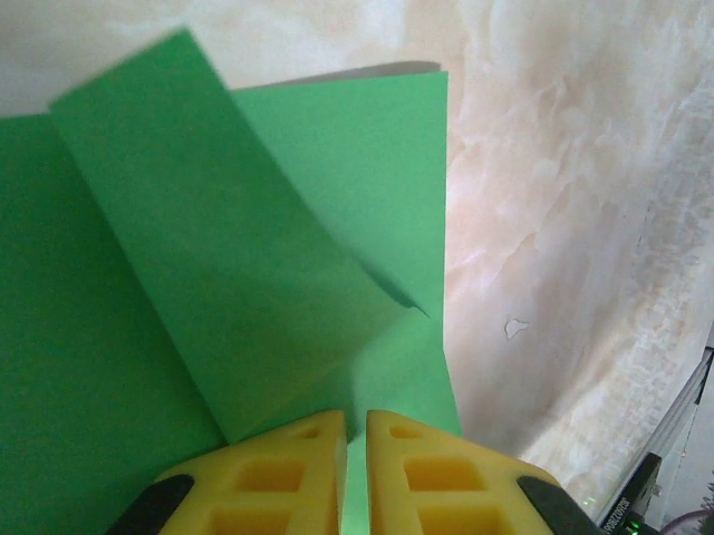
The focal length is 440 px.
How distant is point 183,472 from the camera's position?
65 millimetres

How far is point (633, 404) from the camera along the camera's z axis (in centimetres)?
29.5

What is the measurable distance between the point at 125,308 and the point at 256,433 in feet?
0.11

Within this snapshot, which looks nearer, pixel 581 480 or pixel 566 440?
pixel 566 440

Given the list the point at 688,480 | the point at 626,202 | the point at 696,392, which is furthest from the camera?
the point at 688,480

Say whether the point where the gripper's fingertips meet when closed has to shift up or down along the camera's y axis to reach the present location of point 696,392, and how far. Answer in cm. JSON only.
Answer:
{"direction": "down", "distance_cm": 11.3}

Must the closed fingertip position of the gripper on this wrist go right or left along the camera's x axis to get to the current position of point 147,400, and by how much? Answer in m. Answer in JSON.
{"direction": "left", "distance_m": 0.031}

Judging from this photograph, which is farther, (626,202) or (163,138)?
(626,202)

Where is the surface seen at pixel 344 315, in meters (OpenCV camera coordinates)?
(-0.001, 0.009, 0.087)

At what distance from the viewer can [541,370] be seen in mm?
165

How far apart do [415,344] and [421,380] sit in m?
0.01

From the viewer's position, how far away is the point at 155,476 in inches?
2.72

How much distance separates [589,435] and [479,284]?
0.585 feet

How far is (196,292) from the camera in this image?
6.6cm

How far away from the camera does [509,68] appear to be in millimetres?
102

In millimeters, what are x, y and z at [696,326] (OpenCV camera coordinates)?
(318, 50, 397)

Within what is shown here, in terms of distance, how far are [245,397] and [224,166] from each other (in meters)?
0.04

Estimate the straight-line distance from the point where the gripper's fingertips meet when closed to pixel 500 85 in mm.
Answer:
85

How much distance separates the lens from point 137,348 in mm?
63

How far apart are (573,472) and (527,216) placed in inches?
7.16

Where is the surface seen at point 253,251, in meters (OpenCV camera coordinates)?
(-0.015, -0.003, 0.070)

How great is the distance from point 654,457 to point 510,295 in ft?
1.29

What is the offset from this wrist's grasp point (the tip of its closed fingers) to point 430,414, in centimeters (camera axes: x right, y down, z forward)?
(2.0, 0.3, 2.0)

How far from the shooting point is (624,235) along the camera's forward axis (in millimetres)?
190

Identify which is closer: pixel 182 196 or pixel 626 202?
pixel 182 196

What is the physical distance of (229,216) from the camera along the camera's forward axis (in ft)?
0.22

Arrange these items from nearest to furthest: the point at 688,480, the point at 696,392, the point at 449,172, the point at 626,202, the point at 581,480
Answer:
the point at 449,172 < the point at 626,202 < the point at 581,480 < the point at 696,392 < the point at 688,480
